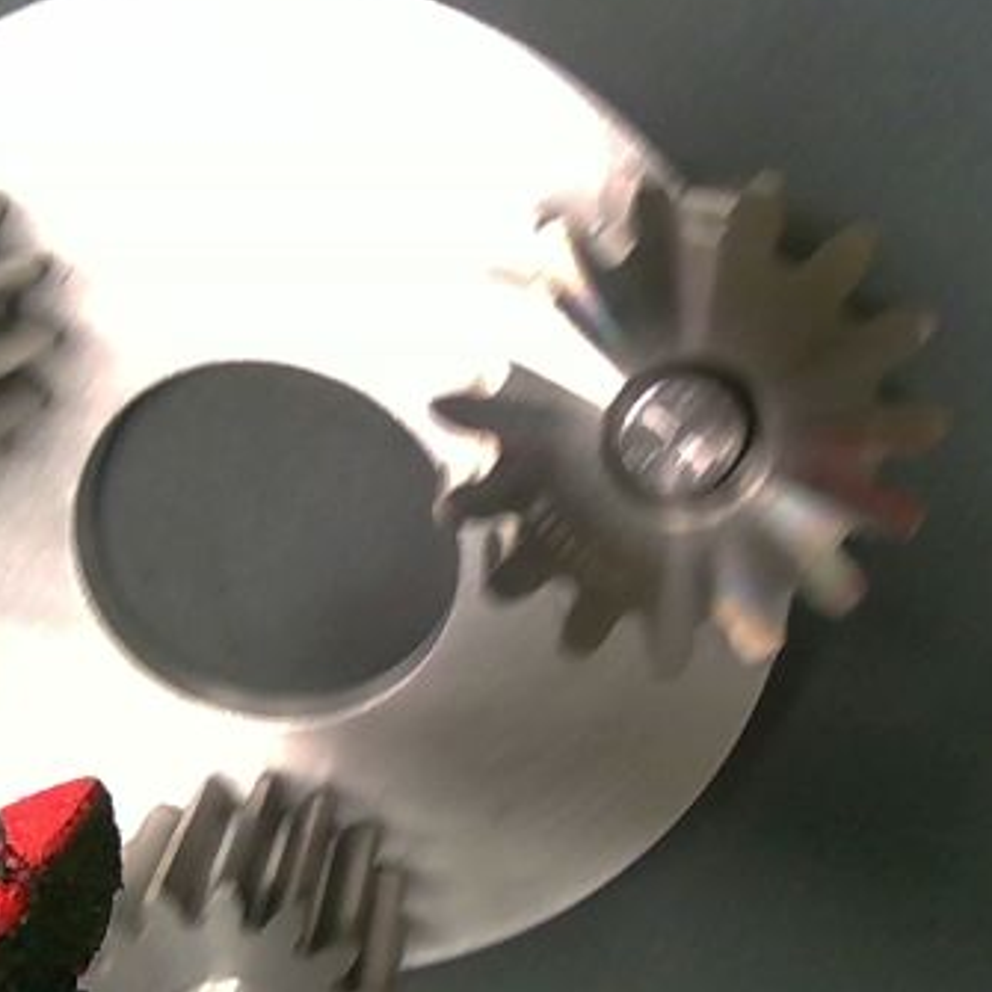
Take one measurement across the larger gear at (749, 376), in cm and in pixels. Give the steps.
True size ≈ 4.3 cm
Opposite edges: (575, 589), (866, 234)
Size in the image = √((866 - 575)² + (589 - 234)²) = 459 px
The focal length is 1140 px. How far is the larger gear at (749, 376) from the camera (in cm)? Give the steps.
Depth = focal length × true size / size in the image = 1140 × 4.3 / 459 = 10.7 cm
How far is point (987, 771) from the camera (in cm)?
16.6
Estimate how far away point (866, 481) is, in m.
0.111
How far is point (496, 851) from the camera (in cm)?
16.5
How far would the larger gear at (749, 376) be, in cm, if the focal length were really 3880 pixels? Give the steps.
Depth = focal length × true size / size in the image = 3880 × 4.3 / 459 = 36.3 cm
